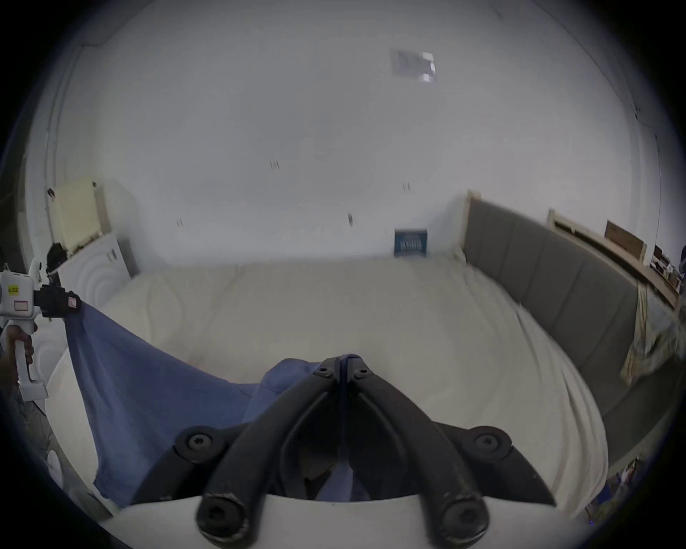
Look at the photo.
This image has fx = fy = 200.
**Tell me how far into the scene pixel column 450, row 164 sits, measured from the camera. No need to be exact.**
Roughly 82 cm.

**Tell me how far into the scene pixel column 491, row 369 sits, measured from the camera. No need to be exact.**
Roughly 37 cm.

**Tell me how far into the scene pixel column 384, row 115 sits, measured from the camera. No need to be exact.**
Roughly 72 cm.

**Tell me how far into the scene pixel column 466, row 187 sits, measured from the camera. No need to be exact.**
Roughly 87 cm.

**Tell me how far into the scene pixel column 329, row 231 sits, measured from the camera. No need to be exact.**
Roughly 98 cm.

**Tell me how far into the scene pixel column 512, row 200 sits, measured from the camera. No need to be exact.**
Roughly 89 cm.

